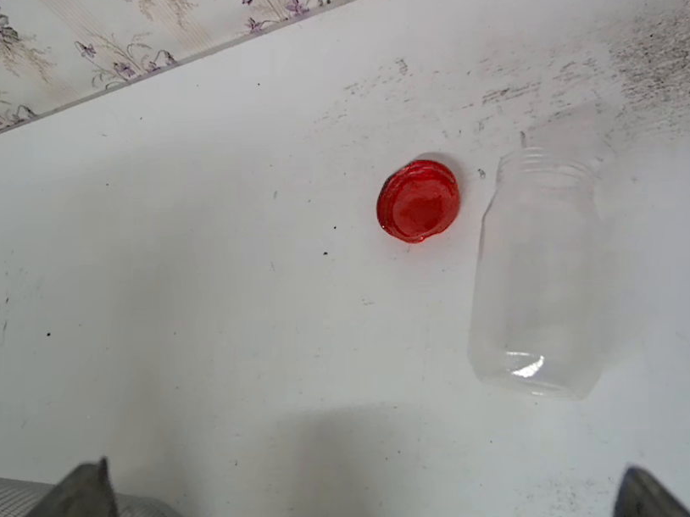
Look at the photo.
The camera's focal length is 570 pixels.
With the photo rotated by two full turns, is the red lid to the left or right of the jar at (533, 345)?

left

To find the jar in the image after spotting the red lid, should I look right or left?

right

